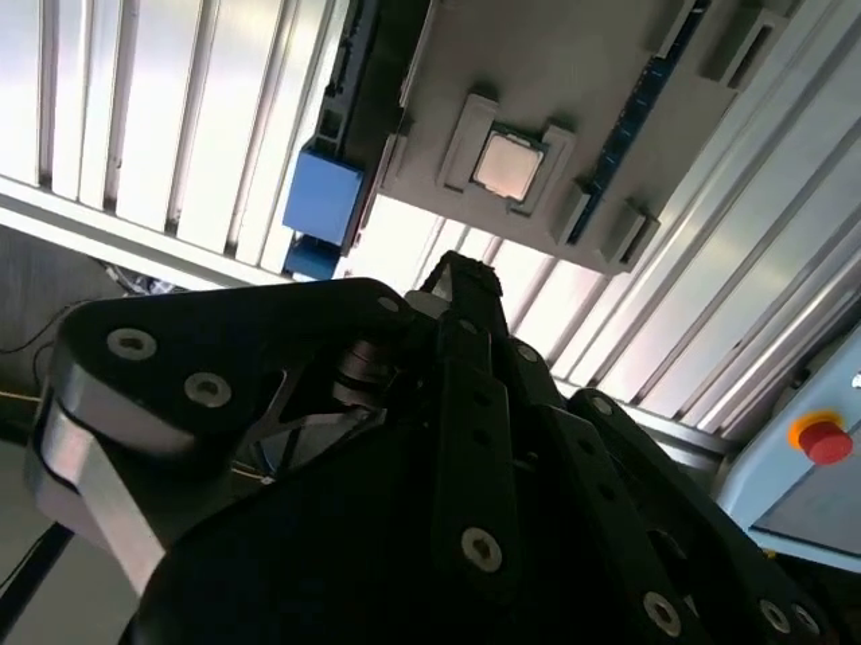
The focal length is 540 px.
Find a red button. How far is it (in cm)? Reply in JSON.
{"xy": [824, 442], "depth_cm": 35.8}
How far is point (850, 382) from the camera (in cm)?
35.5
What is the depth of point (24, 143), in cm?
32.5
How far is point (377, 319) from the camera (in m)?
0.107
